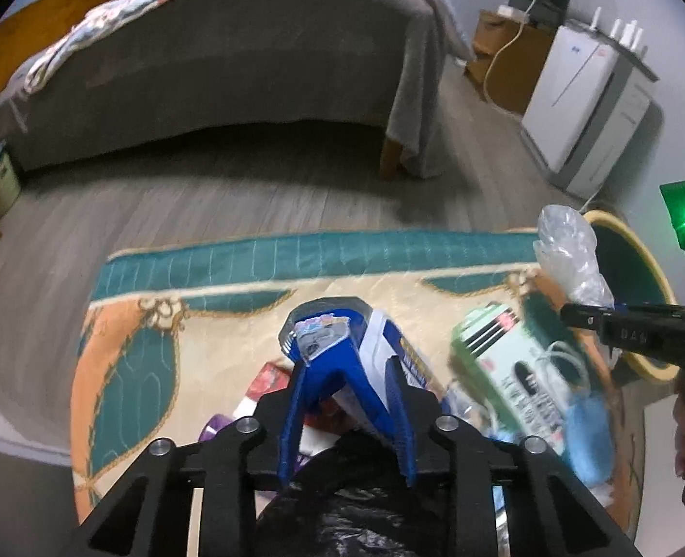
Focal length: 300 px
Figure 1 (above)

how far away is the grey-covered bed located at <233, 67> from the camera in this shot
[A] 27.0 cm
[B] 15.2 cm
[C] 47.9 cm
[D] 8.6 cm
C
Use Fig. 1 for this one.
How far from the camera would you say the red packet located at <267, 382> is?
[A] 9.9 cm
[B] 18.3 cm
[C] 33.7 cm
B
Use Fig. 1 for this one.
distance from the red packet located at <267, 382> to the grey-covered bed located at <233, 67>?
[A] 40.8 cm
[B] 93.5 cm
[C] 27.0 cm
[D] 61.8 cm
D
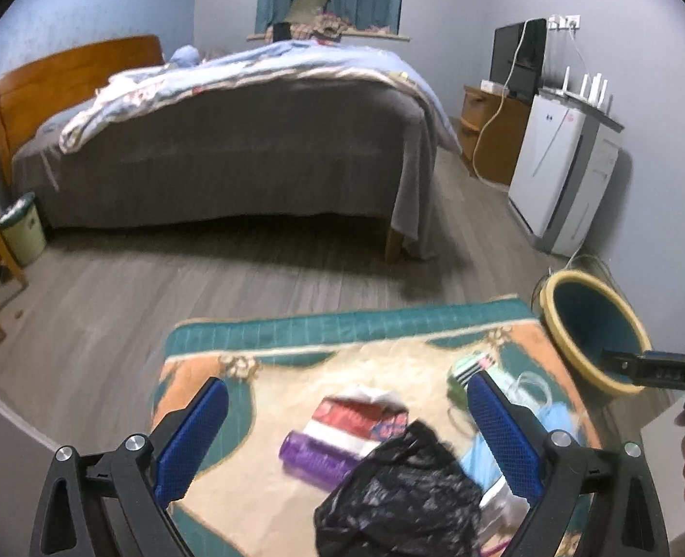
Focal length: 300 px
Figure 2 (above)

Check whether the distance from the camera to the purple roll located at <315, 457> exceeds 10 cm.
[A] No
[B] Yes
B
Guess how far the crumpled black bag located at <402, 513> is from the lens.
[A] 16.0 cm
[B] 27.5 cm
A
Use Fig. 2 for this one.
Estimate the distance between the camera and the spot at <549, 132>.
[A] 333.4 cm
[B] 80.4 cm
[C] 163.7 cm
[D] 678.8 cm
B
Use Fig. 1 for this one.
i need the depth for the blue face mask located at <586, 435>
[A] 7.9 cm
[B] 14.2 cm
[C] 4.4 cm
B
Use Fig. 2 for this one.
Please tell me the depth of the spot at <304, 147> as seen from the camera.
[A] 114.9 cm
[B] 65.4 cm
B
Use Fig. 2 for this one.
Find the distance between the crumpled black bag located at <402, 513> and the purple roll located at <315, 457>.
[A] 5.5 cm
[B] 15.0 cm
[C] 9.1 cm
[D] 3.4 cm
C
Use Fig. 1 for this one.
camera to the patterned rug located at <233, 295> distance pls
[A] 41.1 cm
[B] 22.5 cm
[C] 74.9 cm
B
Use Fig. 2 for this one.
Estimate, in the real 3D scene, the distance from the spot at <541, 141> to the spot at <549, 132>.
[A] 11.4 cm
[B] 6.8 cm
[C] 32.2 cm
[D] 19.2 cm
B
